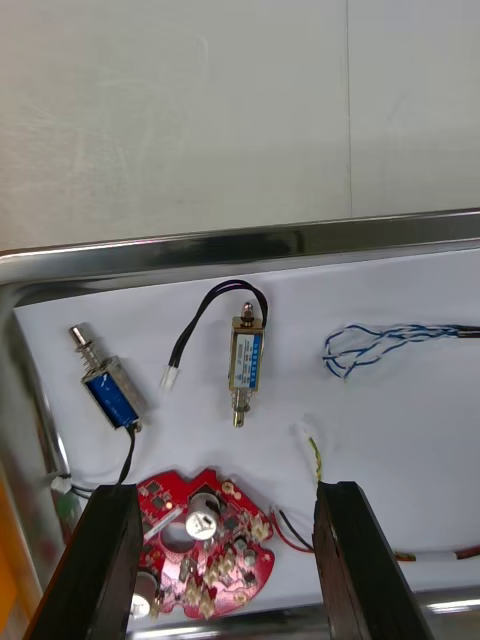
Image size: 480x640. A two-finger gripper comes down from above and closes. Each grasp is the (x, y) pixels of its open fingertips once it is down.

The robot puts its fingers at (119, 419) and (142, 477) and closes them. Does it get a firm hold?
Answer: No

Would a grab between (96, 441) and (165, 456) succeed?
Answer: Yes

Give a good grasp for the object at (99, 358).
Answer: [[82, 411], [164, 393]]

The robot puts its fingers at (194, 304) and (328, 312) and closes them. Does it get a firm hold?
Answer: No

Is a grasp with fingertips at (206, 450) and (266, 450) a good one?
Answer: No

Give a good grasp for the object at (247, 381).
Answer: [[206, 371], [279, 372]]

